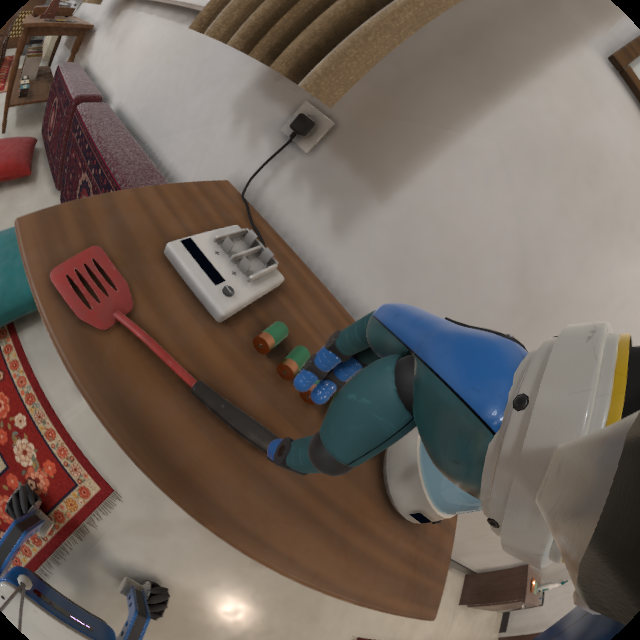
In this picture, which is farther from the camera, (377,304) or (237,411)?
(377,304)

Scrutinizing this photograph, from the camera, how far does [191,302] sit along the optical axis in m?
0.296

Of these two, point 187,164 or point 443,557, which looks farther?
point 187,164

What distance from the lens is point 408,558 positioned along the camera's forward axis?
27.2 cm

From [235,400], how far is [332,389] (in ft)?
0.447

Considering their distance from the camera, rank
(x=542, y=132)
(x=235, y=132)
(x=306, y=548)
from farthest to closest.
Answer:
(x=235, y=132), (x=542, y=132), (x=306, y=548)

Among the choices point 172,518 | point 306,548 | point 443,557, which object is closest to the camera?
point 306,548

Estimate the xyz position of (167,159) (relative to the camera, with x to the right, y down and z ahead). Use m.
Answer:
(-0.450, -0.474, 0.575)

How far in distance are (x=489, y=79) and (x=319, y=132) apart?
344mm

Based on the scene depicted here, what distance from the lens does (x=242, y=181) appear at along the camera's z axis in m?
0.524

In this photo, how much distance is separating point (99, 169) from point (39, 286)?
0.574 metres

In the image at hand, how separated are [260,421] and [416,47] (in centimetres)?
65.6

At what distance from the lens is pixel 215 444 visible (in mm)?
226

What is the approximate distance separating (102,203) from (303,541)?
1.667ft

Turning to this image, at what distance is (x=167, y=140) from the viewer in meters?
0.546

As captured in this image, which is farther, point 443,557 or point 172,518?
point 172,518

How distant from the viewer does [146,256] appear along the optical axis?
278mm

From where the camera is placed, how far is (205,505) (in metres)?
0.182

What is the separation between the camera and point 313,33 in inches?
7.27

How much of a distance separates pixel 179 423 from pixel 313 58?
47.1cm

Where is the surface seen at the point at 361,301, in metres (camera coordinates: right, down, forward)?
(0.087, -0.039, 0.540)

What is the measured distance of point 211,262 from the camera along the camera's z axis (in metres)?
0.322

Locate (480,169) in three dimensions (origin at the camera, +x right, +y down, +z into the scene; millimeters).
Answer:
(275, -258, 335)
